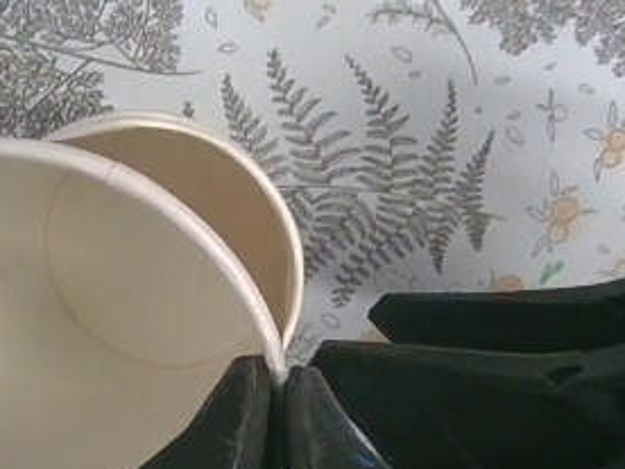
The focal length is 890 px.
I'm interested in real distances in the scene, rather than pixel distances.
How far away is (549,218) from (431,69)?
0.084 meters

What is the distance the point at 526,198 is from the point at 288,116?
0.108 m

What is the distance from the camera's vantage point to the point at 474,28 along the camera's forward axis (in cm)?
34.9

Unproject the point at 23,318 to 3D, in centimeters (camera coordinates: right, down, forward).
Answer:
(-5.8, 1.7, 17.5)

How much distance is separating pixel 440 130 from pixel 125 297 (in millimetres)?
205

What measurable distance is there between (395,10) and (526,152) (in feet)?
0.268

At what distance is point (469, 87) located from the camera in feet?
1.163

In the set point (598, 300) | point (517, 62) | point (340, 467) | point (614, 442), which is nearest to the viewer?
point (340, 467)

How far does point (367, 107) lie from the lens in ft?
1.133

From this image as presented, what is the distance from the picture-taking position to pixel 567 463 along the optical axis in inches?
8.94

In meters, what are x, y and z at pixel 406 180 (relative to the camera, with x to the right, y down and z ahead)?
(0.037, -0.021, 0.357)

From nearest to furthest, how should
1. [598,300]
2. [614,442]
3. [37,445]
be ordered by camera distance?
[37,445] < [614,442] < [598,300]

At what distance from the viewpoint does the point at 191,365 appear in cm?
18.4

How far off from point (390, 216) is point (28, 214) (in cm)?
21.5

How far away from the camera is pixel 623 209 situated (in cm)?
38.8

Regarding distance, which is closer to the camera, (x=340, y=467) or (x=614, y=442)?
(x=340, y=467)

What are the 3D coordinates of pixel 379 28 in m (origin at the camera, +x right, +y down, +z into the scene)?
(0.025, -0.077, 0.339)

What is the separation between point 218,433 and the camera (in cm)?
10.6

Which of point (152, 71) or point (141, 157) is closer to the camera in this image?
point (141, 157)

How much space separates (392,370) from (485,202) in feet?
0.458

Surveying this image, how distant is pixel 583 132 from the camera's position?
373mm

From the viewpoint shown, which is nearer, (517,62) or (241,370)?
(241,370)

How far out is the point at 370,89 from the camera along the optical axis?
344mm
